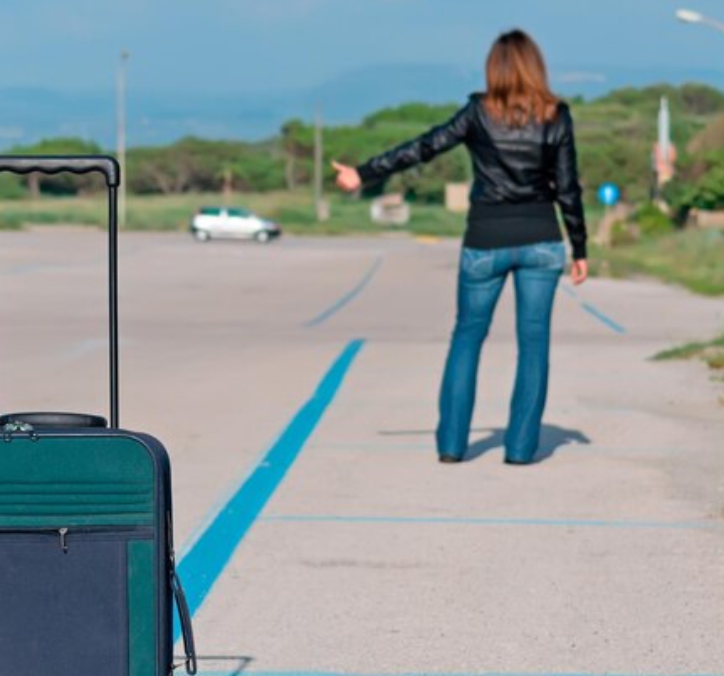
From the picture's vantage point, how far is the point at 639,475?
11095 mm

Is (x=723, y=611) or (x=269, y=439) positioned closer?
(x=723, y=611)

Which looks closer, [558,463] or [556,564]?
[556,564]

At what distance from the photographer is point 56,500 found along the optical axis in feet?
15.5

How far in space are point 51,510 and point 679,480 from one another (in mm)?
6518

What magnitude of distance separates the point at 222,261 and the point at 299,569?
44.5 metres

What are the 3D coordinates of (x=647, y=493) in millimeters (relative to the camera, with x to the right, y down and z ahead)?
(1270, 691, 10382)

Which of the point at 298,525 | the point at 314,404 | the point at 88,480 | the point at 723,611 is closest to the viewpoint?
the point at 88,480

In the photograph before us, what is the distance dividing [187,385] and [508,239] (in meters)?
5.19

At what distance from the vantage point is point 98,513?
15.5 ft

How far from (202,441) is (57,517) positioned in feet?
24.5

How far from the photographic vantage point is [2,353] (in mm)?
19128

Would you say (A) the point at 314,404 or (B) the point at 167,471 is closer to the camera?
(B) the point at 167,471

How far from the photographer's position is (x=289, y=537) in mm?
8837

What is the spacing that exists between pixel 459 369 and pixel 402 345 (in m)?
10.0

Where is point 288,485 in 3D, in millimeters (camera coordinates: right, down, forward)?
(-332, 661, 10455)

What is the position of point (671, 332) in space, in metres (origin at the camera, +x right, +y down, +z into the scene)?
(3.23, -0.06, 24.43)

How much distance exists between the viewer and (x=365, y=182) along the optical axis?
1074cm

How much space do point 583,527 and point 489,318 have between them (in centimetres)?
259

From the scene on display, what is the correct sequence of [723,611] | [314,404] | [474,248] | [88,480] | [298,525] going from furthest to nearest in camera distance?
[314,404]
[474,248]
[298,525]
[723,611]
[88,480]

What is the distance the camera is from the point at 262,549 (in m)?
8.51

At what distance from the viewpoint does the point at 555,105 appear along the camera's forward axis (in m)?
11.0

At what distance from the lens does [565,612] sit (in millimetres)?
7309
